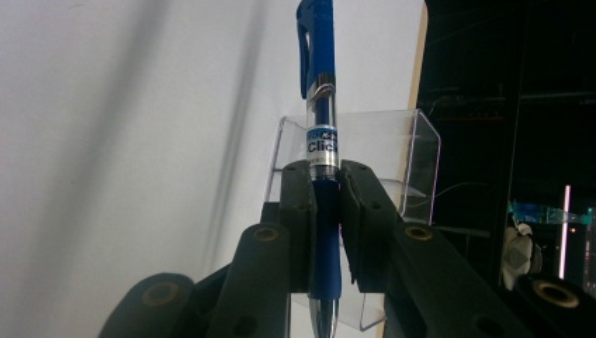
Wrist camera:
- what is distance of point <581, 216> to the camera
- 116.9 cm or so.
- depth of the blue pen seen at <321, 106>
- 10.0 cm, roughly.
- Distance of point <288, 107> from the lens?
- The depth is 23.8 cm.
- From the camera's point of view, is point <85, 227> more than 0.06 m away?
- Yep.
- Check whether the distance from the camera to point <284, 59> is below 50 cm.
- Yep.
